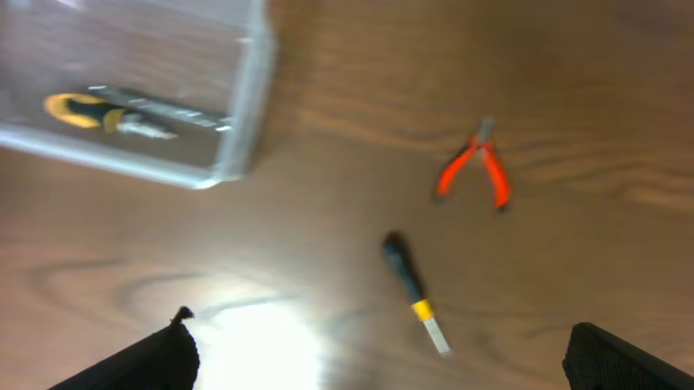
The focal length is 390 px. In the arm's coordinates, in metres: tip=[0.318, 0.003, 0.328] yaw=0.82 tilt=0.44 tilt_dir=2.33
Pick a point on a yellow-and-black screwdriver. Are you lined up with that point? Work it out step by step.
Yellow-and-black screwdriver: at (396, 249)
Where the gripper would land: (370, 246)
Error right in the image ≈ 0.028 m
Error up in the image ≈ -0.002 m
Image right, in the arm's axes = (cos(yaw), sin(yaw)) = (cos(0.82), sin(0.82)) = (0.682, 0.731)
Image up, in the arm's axes = (-sin(yaw), cos(yaw)) = (-0.731, 0.682)
Move = error right × image right + error up × image up = 0.028 × (0.682, 0.731) + (-0.002) × (-0.731, 0.682) = (0.021, 0.019) m
Goal = tip + move = (0.318, 0.003) + (0.021, 0.019) = (0.339, 0.022) m
Length of the move = √(0.021² + 0.019²) = 0.028 m
Lined up (within 0.02 m)? 0.028 ≥ 0.02, so no
